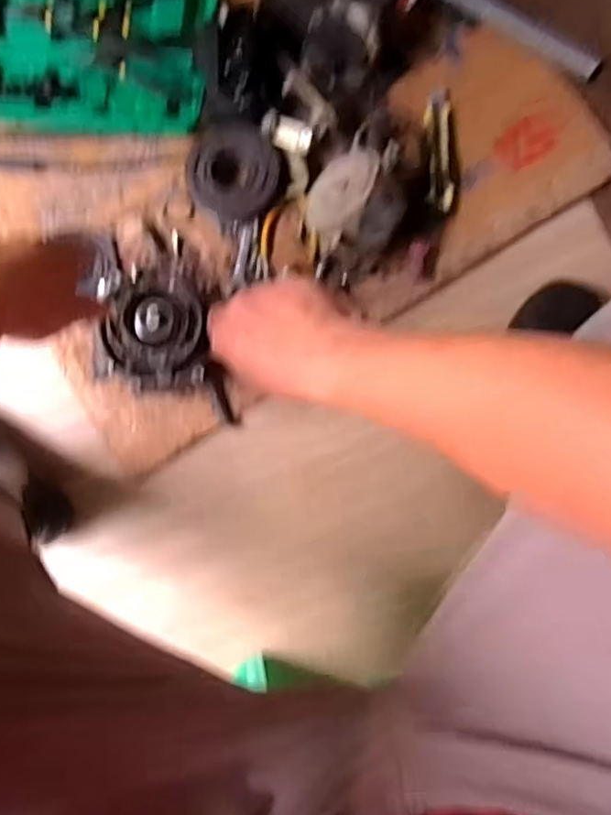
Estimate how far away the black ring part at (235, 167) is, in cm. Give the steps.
Opposite edges: (230, 123), (230, 226)
Real size ≈ 12.3 cm
Size in the image = 226 - 123 = 103 px
Focal length ≈ 630 px
Distance = focal length × real size / size in the image = 630 × 12.3 / 103 = 75.2 cm
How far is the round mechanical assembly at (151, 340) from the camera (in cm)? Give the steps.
Opposite edges: (95, 334), (207, 335)
Real size ≈ 10.8 cm
Size in the image = √((207 - 95)² + (335 - 334)²) = 112 px
Distance = focal length × real size / size in the image = 630 × 10.8 / 112 = 60.8 cm
